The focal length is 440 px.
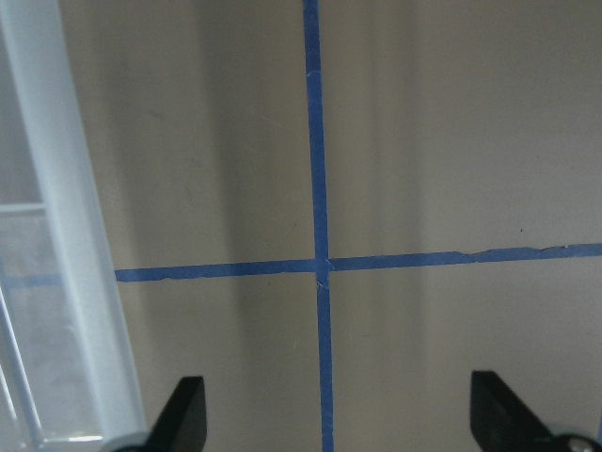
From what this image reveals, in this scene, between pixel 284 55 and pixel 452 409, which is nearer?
pixel 284 55

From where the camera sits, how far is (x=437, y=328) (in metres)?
0.343

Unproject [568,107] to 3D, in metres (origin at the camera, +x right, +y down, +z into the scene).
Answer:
(0.183, -0.082, 0.299)

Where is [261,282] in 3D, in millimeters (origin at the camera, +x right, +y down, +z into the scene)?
(-31, 42, 327)

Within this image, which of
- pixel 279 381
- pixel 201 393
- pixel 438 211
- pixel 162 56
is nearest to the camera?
pixel 201 393

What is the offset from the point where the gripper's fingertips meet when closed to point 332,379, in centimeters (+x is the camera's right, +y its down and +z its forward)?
(1.2, 6.4, 19.1)

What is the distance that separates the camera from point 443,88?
0.293 metres

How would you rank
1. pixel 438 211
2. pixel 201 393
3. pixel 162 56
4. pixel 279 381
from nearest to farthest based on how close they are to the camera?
1. pixel 201 393
2. pixel 162 56
3. pixel 438 211
4. pixel 279 381

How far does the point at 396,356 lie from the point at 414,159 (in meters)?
0.156

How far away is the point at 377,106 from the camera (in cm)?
29.5

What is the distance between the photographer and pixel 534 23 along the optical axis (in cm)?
28.4

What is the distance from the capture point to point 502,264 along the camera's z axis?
33.0 cm

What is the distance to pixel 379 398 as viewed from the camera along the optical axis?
35.9 cm

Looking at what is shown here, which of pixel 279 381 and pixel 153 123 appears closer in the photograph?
pixel 153 123

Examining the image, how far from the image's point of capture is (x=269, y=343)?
341 mm

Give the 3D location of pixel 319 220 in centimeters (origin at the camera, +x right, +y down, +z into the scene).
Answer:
(1.2, -0.5, 31.6)

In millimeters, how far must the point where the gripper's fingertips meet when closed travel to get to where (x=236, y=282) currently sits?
178

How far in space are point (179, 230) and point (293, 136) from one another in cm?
10.5

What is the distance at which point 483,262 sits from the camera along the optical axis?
1.080ft

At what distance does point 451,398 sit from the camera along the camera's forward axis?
36.1 centimetres

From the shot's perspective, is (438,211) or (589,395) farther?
(589,395)

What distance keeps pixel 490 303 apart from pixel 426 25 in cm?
20.8

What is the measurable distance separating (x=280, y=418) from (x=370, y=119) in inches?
9.78

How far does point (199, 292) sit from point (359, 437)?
184 mm

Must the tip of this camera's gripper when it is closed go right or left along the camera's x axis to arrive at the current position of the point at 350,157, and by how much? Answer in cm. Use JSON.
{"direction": "right", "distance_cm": 2.1}

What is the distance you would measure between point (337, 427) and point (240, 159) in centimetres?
23.4

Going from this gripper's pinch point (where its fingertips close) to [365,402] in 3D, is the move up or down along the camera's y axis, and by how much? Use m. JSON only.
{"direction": "down", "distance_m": 0.086}
